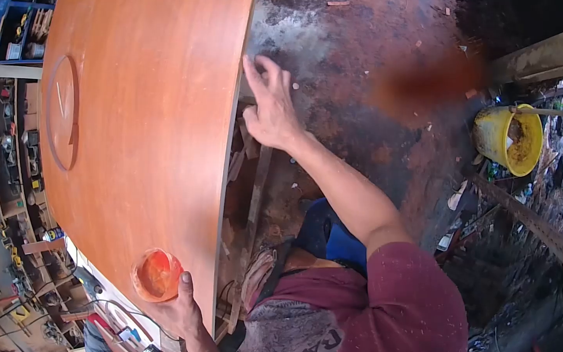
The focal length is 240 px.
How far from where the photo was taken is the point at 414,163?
3.648 ft

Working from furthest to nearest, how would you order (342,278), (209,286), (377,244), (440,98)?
(440,98), (209,286), (342,278), (377,244)

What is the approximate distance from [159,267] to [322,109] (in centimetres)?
110.6

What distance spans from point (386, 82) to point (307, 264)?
0.985 meters

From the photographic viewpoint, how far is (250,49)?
1254mm

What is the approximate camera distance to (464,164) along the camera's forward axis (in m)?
1.046

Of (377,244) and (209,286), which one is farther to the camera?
(209,286)

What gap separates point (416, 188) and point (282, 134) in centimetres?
104.8

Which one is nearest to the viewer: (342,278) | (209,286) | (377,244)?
(377,244)

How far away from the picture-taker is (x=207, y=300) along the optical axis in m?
0.518

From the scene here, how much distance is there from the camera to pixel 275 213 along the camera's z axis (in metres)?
1.455

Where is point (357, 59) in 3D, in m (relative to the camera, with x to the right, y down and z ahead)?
(0.396, -0.580, 1.073)

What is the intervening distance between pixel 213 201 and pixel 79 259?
3.955 ft

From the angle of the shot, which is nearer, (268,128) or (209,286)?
(268,128)

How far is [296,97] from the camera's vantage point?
1.258 meters

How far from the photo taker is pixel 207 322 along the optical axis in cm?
54.6

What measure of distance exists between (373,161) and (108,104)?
1.187 meters

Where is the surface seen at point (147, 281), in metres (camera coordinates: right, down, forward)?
(-0.217, 0.182, 0.326)

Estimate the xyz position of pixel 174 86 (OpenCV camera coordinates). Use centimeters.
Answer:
(-20.0, -16.5, 39.4)

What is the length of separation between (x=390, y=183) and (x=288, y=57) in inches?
34.68

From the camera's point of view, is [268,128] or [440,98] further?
[440,98]

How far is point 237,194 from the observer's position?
153.4cm

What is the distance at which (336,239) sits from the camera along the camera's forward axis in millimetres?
540
